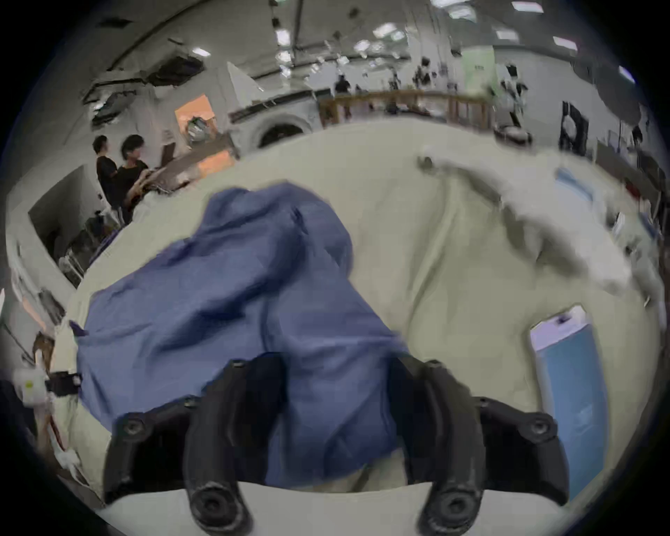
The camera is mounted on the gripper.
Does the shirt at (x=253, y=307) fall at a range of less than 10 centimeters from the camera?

No

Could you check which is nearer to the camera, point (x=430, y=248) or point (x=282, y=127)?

Point (x=430, y=248)

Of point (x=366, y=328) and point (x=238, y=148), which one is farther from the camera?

Point (x=238, y=148)

